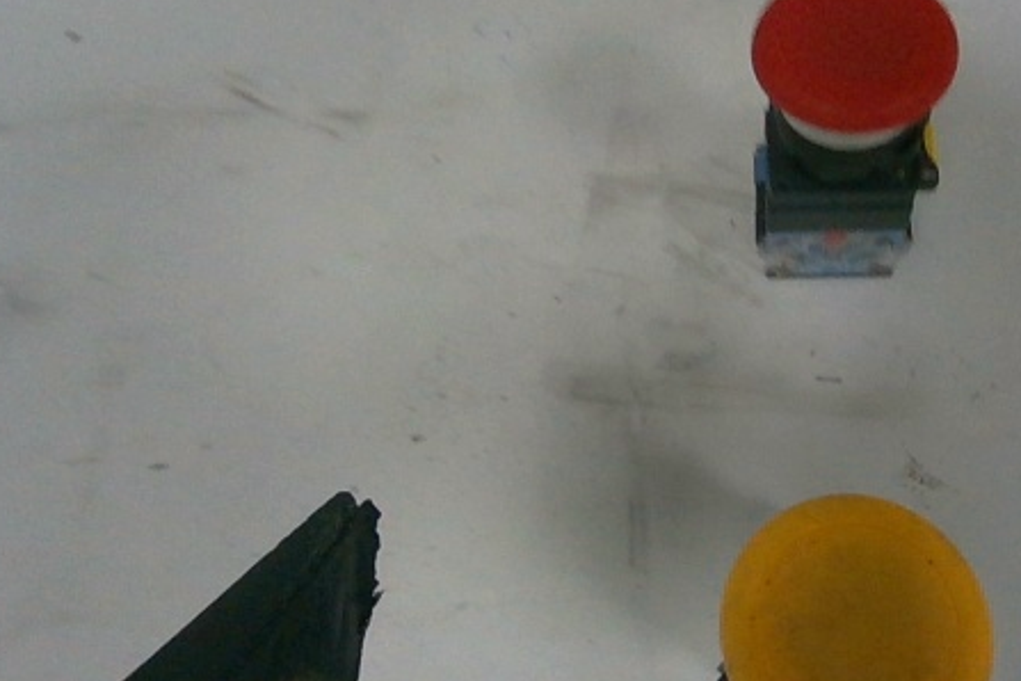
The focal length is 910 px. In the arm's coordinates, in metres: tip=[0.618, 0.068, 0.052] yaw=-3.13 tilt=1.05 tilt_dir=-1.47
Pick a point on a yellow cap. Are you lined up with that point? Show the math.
Yellow cap: pixel (857, 636)
Where the gripper would land if lowered vertically: (716, 577)
Gap right in the image ≈ 0.020 m
Gap up in the image ≈ -0.009 m
Image right, in the arm's axes = (cos(yaw), sin(yaw)) = (cos(-3.13), sin(-3.13)) = (-1.000, -0.012)
Image up, in the arm's axes = (-sin(yaw), cos(yaw)) = (0.012, -1.000)
Move = gap right × image right + gap up × image up = 0.020 × (-1.000, -0.012) + (-0.009) × (0.012, -1.000) = (-0.020, 0.009) m
Target = tip + move = (0.618, 0.068) + (-0.020, 0.009) = (0.598, 0.077) m
Length of the move = √((-0.020)² + 0.009²) = 0.022 m
Lined up (within 0.02 m)? 0.022 ≥ 0.02, so no
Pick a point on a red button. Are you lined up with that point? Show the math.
Red button: pixel (850, 110)
Where the gripper would land if lowered vertically: (716, 577)
Gap right in the image ≈ 0.028 m
Gap up in the image ≈ 0.081 m
Image right, in the arm's axes = (cos(yaw), sin(yaw)) = (cos(-3.13), sin(-3.13)) = (-1.000, -0.012)
Image up, in the arm's axes = (-sin(yaw), cos(yaw)) = (0.012, -1.000)
Move = gap right × image right + gap up × image up = 0.028 × (-1.000, -0.012) + 0.081 × (0.012, -1.000) = (-0.027, -0.081) m
Target = tip + move = (0.618, 0.068) + (-0.027, -0.081) = (0.591, -0.013) m
Length of the move = √((-0.027)² + (-0.081)²) = 0.085 m
Lined up (within 0.02 m)? 0.085 ≥ 0.02, so no
